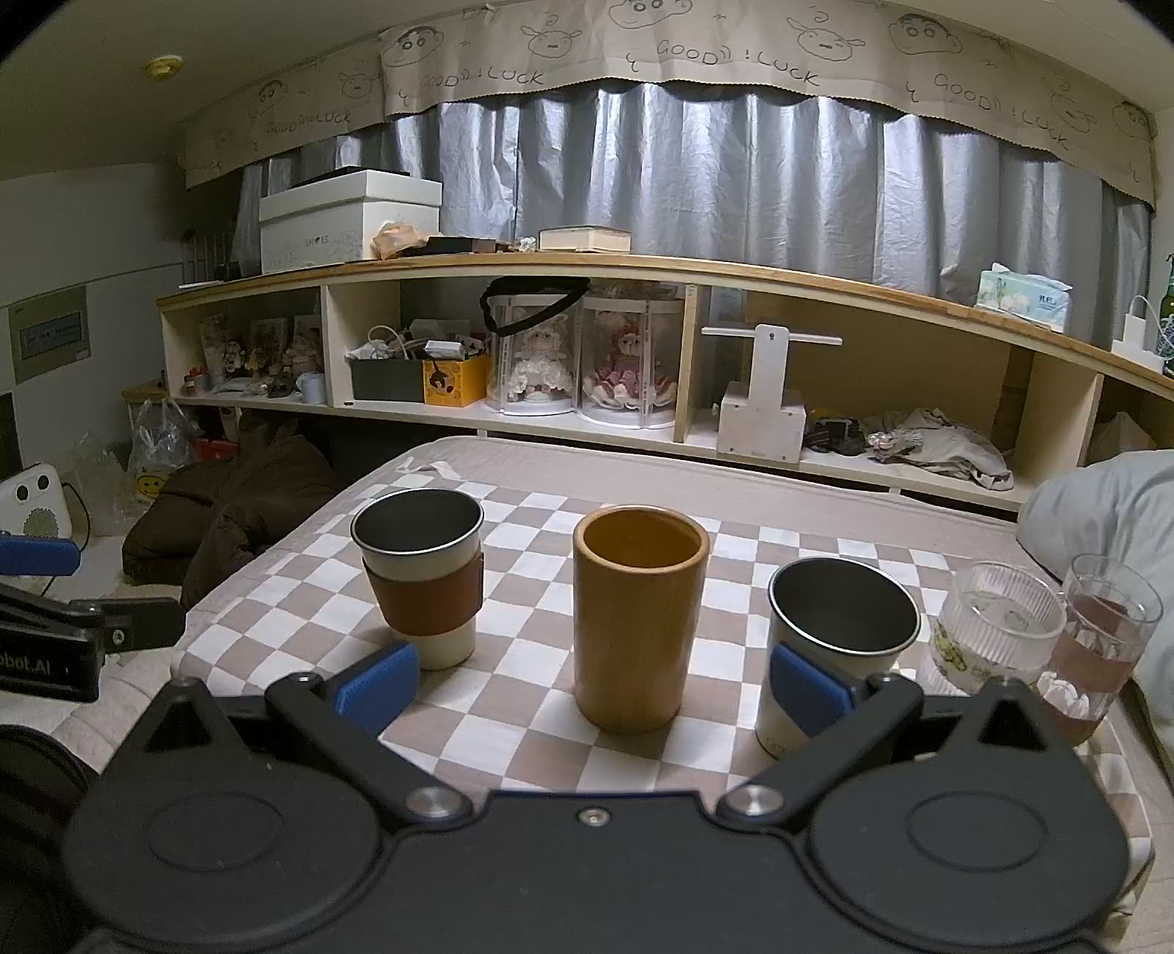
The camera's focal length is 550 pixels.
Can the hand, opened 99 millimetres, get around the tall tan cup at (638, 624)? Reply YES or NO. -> YES.
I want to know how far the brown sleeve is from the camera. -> 319 millimetres.
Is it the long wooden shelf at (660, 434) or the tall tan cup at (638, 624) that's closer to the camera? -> The tall tan cup.
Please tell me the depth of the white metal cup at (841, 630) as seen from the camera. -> 295 millimetres.
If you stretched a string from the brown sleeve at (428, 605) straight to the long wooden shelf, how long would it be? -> 627 millimetres.
